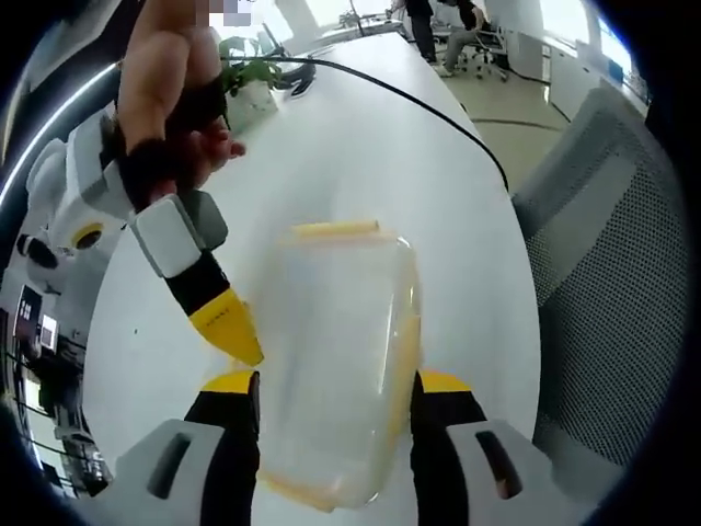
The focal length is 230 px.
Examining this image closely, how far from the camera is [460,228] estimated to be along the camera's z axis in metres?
0.211

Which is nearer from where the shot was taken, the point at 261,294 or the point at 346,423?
the point at 346,423

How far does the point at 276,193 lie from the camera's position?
32.8cm

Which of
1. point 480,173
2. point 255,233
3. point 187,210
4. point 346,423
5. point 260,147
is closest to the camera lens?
point 187,210

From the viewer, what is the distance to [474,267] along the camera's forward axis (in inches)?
7.45

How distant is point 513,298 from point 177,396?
414mm

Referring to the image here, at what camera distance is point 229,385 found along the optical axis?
7.3cm

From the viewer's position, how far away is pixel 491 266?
18.4cm

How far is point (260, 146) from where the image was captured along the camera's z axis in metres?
0.439

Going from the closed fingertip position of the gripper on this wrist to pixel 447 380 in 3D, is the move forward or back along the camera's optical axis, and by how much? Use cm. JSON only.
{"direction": "back", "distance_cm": 3.4}

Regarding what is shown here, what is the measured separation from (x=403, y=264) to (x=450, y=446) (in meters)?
0.175

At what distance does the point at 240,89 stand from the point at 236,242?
461mm

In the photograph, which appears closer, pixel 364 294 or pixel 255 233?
pixel 364 294

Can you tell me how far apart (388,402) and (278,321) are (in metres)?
0.133

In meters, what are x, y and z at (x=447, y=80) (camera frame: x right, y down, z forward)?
(1.179, -2.158, 1.865)

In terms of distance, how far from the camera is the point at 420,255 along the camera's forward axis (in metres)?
0.212

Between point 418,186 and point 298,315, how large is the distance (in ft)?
0.639

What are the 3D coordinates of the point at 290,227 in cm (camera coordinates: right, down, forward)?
(-6.9, -4.8, 28.2)

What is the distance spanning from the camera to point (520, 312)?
157mm

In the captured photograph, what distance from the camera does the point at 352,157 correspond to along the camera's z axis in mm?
313

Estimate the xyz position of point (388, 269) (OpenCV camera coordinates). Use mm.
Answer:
(39, 3, 216)

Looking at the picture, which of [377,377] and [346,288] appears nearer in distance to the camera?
[377,377]

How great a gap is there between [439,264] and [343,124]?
323 mm

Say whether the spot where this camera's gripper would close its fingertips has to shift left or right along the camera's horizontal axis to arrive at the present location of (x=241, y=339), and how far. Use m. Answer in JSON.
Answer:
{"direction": "left", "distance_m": 0.048}

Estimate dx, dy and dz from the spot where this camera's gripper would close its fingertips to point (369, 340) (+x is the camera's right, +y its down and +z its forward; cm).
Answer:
(2.2, 1.3, 6.7)

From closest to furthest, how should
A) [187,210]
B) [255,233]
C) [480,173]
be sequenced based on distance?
[187,210] → [480,173] → [255,233]

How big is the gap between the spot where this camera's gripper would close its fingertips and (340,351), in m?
0.074
